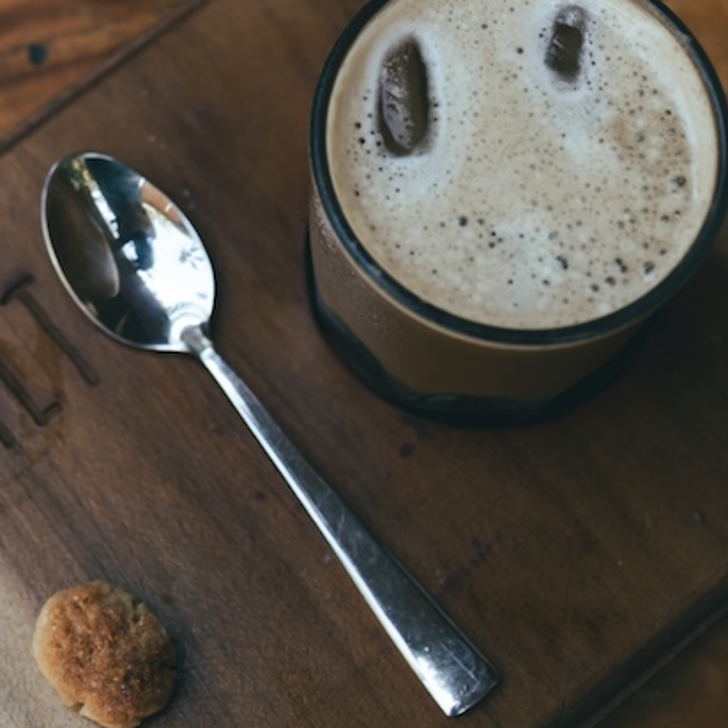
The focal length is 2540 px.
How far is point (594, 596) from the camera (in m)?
0.458
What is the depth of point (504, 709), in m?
0.452
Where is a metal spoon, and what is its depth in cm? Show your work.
Pixel: (174, 318)
Edge pixels: (55, 165), (472, 707)
Apparent size = sqrt((472 - 55)**2 + (707 - 165)**2) = 684 px
Physical size ~ 12.8 cm
Distance from the camera = focal length * physical size / apparent size = 2540 * 12.8 / 684 = 47.5 cm
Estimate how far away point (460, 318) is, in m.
0.416
